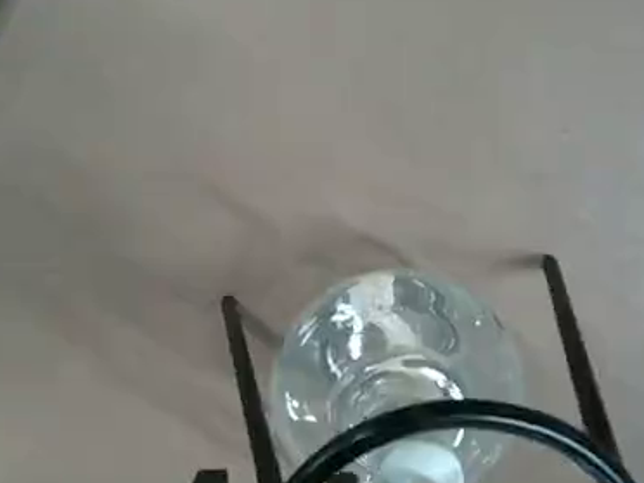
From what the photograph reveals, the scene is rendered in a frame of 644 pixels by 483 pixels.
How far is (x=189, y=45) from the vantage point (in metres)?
0.229

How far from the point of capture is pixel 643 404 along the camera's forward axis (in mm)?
254

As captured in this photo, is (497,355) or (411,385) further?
(497,355)

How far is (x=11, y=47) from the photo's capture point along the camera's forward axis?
0.229 meters

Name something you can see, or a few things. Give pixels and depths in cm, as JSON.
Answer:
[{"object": "alcohol lamp", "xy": [399, 357], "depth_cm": 22.2}]

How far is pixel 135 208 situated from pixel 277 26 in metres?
0.079

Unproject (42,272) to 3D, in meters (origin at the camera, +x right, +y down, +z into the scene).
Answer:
(-0.102, 0.011, 0.244)

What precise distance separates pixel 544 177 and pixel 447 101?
0.143 ft

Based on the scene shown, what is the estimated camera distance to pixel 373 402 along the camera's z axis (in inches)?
8.09

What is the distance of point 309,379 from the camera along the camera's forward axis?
0.227 m

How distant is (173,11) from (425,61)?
85 millimetres

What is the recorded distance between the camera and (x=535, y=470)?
0.259 meters

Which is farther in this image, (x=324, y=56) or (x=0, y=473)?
(x=0, y=473)

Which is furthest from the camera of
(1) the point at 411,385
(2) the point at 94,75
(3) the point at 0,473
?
(3) the point at 0,473

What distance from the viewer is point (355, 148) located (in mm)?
236

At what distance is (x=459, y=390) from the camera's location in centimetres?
21.3

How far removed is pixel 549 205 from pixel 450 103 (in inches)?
1.99

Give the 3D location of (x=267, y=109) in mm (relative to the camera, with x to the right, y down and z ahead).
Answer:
(-19, -45, 233)
